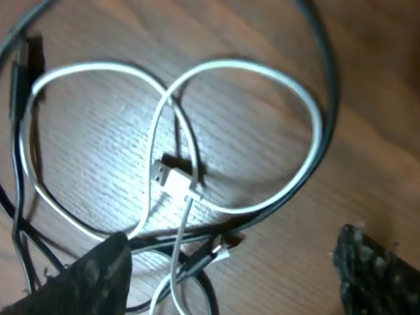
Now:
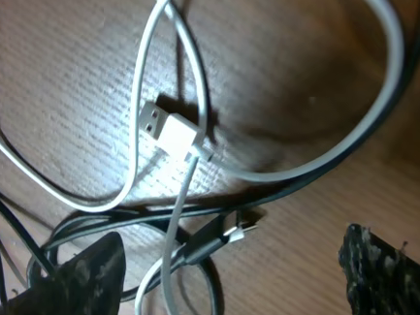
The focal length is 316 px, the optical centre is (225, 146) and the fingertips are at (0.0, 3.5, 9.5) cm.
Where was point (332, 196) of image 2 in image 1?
[289, 221]
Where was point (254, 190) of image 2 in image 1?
[235, 220]
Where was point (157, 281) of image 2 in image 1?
[167, 292]
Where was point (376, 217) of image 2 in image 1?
[322, 236]
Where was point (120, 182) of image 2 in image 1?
[135, 219]
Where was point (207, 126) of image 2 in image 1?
[198, 175]
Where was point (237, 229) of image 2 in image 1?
[222, 247]
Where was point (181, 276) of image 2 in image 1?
[184, 292]
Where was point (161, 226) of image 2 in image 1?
[167, 251]
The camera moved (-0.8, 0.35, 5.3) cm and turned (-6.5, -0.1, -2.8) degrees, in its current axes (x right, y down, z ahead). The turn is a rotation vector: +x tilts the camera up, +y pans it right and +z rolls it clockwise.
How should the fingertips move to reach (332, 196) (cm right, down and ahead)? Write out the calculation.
Same point in image 1: (289, 221)
Lens distortion: small
With the camera's turn undone = (289, 221) rotated by (6.5, 0.1, 2.8) degrees = (285, 187)
Disparity in x = 285 − 332 = -47 px
Pixels from centre = 285 − 225 = 60 px
Depth = (focal length × move right − pixels from centre × move ahead) ÷ disparity = (316 × (-0.8) − 60 × 5.3) ÷ (-47) = (-252.8 − 318) ÷ (-47) = -570.8 ÷ (-47) = 12.1 cm
Right of the camera = (x − centre x) × depth ÷ focal length = (332 − 225) × 12.1 ÷ 316 = 4.1 cm
Down from the camera = (y − centre y) × depth ÷ focal length = (196 − 146) × 12.1 ÷ 316 = 1.9 cm
Offset = (right, down, depth) − fingertips = (4.1, 1.9, 12.1) − (0.0, 3.5, 9.5) = (4.1, -1.6, 2.6) cm
Between the fingers? no
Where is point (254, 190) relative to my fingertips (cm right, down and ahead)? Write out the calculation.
Same point in image 1: (235, 220)
Lens distortion: small
With the camera's turn undone = (235, 220) rotated by (6.5, 0.1, 2.8) degrees = (233, 183)
Disparity in x = 233 − 254 = -21 px
Pixels from centre = 233 − 225 = 8 px
Depth = (focal length × move right − pixels from centre × move ahead) ÷ disparity = (316 × (-0.8) − 8 × 5.3) ÷ (-21) = (-252.8 − 42.4) ÷ (-21) = -295.2 ÷ (-21) = 14.1 cm
Right of the camera = (x − centre x) × depth ÷ focal length = (254 − 225) × 14.1 ÷ 316 = 1.3 cm
Down from the camera = (y − centre y) × depth ÷ focal length = (190 − 146) × 14.1 ÷ 316 = 2.0 cm
Offset = (right, down, depth) − fingertips = (1.3, 2.0, 14.1) − (0.0, 3.5, 9.5) = (1.3, -1.5, 4.6) cm
Between the fingers? no
